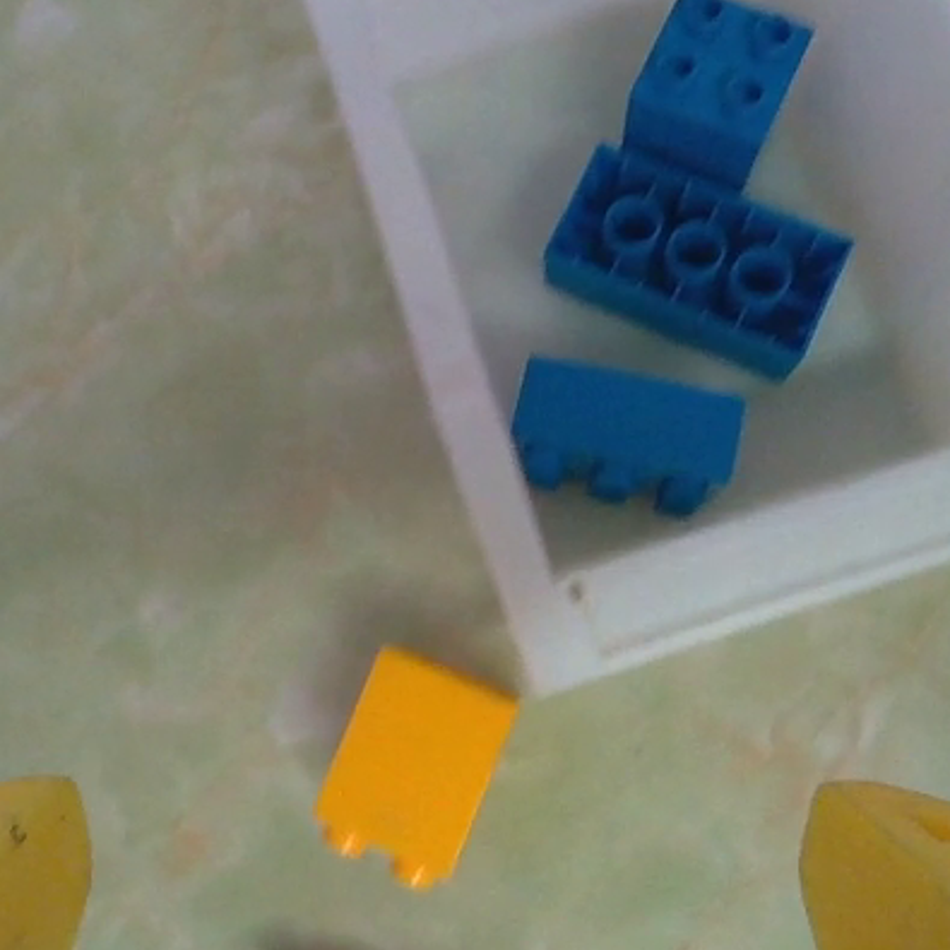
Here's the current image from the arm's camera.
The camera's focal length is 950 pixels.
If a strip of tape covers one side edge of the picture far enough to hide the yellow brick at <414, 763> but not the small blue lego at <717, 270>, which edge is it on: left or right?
Left.
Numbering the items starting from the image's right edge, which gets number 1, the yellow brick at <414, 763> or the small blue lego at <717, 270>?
The small blue lego.
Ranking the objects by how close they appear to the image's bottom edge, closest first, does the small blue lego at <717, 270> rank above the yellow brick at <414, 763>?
No.
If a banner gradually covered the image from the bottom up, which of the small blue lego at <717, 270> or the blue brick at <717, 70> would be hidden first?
The small blue lego.
